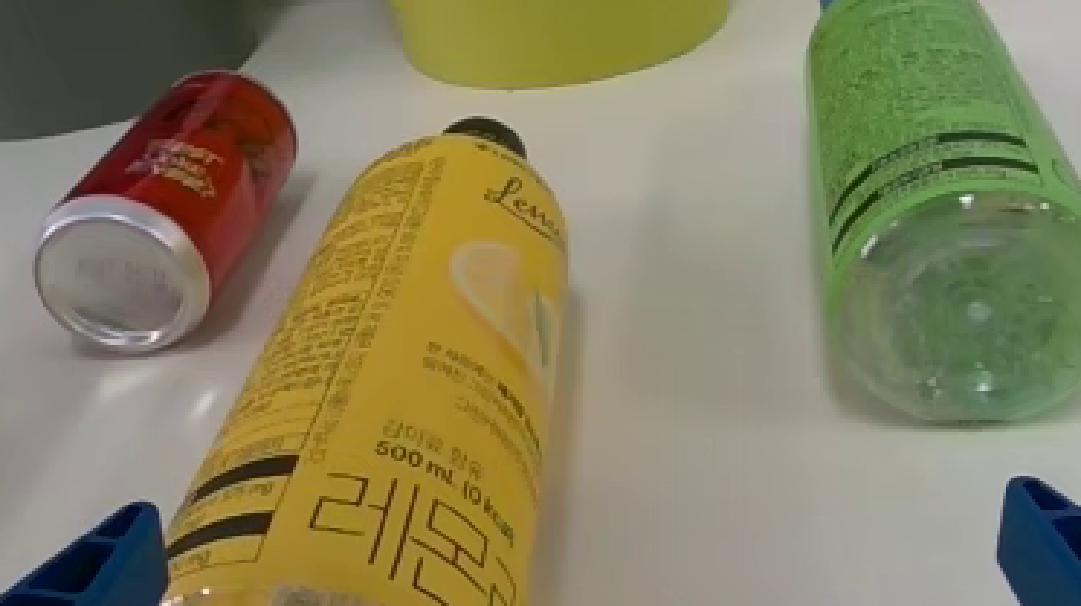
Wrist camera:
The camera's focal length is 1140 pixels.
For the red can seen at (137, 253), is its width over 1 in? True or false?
true
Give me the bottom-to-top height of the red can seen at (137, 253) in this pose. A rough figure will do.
2 in
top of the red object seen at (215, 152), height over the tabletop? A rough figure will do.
2 in
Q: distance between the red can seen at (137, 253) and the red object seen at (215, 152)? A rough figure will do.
2 in
